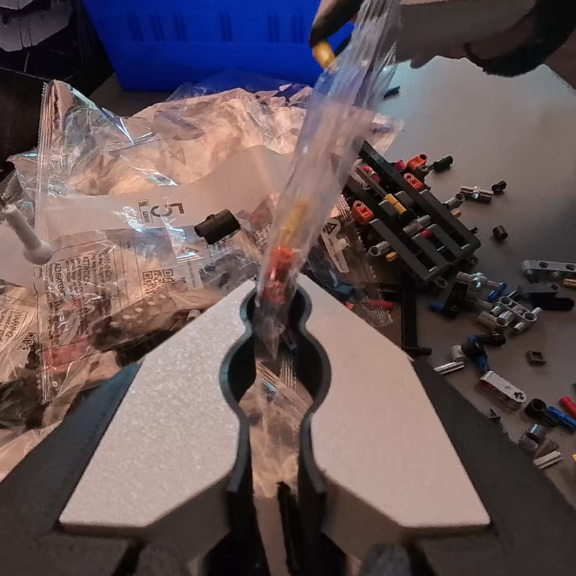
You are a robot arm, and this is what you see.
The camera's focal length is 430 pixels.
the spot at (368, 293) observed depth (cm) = 27.4
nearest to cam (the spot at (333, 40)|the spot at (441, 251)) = spot at (441, 251)
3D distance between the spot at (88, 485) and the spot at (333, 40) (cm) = 46.1
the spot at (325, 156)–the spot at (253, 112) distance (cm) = 30.1
